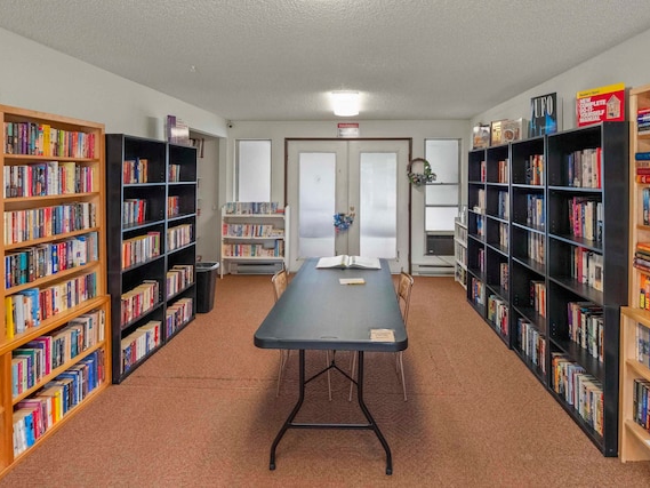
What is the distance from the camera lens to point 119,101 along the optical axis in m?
4.73

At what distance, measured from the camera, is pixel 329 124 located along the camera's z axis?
7.91m

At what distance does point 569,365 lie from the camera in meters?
3.26

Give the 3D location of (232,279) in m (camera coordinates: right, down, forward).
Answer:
(-1.45, 0.56, 7.71)

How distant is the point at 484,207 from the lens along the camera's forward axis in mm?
5437

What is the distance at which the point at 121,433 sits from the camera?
3004mm

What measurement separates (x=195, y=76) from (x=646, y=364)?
14.1 ft

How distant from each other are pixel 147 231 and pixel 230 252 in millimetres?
3063

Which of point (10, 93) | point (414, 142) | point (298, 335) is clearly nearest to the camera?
point (298, 335)

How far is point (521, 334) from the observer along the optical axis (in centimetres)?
427

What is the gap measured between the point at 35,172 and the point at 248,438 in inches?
82.0

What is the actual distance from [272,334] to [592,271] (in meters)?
2.20

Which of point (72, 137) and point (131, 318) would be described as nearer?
point (72, 137)

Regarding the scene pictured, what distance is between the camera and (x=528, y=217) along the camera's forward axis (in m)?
4.45

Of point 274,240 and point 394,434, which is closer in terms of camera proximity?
point 394,434

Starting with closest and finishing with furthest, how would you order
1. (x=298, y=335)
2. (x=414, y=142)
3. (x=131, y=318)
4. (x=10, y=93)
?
(x=298, y=335), (x=10, y=93), (x=131, y=318), (x=414, y=142)

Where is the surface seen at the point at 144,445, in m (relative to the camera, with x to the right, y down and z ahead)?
(-1.05, 1.17, 2.87)

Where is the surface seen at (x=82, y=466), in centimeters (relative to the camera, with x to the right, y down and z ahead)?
(-130, 120, 266)

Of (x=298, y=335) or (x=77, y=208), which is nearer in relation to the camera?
(x=298, y=335)

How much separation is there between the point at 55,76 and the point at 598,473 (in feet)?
14.8

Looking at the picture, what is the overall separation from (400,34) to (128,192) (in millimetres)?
2868

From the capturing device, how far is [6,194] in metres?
2.80

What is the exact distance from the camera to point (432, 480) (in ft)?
8.15
